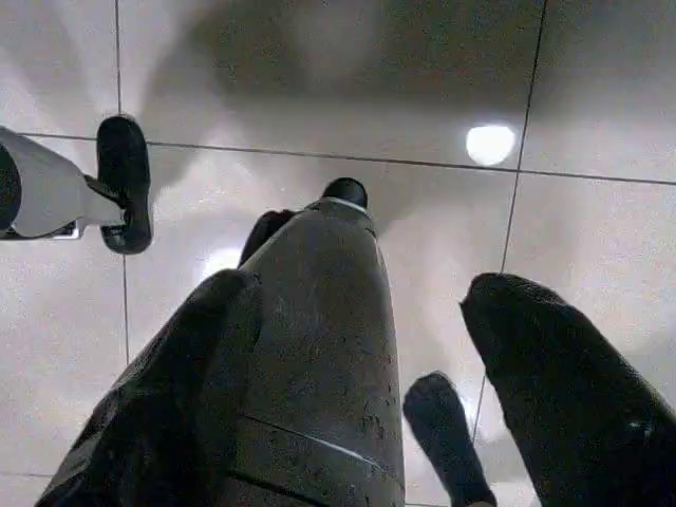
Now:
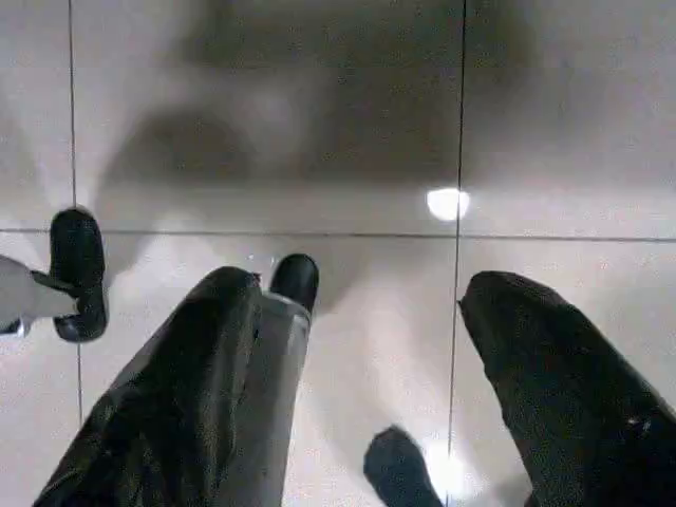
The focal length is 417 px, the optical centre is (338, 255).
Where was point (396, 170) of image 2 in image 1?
[460, 94]
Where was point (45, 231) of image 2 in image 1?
[92, 138]
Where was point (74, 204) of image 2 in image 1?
[120, 111]
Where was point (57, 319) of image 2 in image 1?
[105, 228]
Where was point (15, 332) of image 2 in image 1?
[70, 234]
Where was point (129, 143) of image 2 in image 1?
[178, 48]
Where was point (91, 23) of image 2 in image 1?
out of view
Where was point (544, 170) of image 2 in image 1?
[622, 104]
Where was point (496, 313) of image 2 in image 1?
on the gripper
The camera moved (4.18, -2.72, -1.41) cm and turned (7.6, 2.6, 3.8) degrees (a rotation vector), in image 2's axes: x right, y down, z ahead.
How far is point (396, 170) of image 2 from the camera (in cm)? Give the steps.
Same point in image 1: (460, 94)
Lens distortion: small
With the camera's turn undone = (460, 94) rotated by (-7.6, -2.6, -3.8) degrees = (427, 150)
Parallax in x = 427 - 396 = 31 px
Pixels from centre = 427 - 338 = 89 px
Depth = (focal length * move right - pixels from centre * move ahead) / parallax = (417 * 4.18 - 89 * (-1.41)) / 31 = (1743.06 - (-125.49)) / 31 = 1868.55 / 31 = 60.3 cm
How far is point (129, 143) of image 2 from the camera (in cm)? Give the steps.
Same point in image 1: (178, 48)
Lens distortion: small
With the camera's turn undone = (178, 48) rotated by (-7.6, -2.6, -3.8) degrees = (154, 121)
Parallax in x = 154 - 129 = 25 px
Pixels from centre = 154 - 338 = -184 px
Depth = (focal length * move right - pixels from centre * move ahead) / parallax = (417 * 4.18 - (-184) * (-1.41)) / 25 = (1743.06 - 259.44) / 25 = 1483.62 / 25 = 59.3 cm
